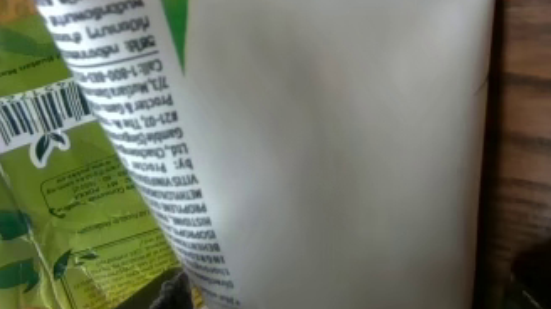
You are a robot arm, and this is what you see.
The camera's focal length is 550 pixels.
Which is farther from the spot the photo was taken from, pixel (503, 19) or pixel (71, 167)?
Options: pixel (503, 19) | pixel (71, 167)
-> pixel (71, 167)
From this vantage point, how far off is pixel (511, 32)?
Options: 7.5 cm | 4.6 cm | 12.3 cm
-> 7.5 cm
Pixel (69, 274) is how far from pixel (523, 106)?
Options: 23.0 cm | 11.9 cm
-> 11.9 cm
